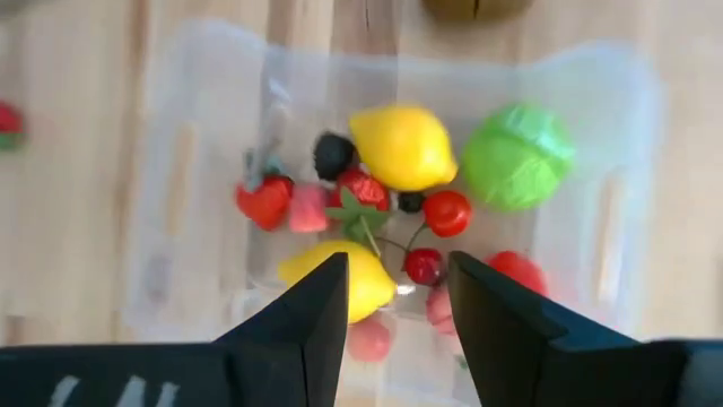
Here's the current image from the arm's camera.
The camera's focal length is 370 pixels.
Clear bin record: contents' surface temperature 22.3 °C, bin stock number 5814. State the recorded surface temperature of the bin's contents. The recorded surface temperature of the contents is 22.3 °C.
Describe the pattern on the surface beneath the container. It has a light wood-grain pattern with some darker brown streaks.
Pick the nearer of the green ball at column 519, row 157 and the spot at pixel column 243, row 306. the green ball at column 519, row 157
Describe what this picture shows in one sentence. A black two-fingered gripper is over a clear plastic bin on a wooden surface, with toy-like fruit inside including yellow lemons, red cherries, strawberries and a round green item.
Does the camera see the spot at pixel column 105, row 36 at a greater distance than the spot at pixel column 687, row 278? (yes/no) yes
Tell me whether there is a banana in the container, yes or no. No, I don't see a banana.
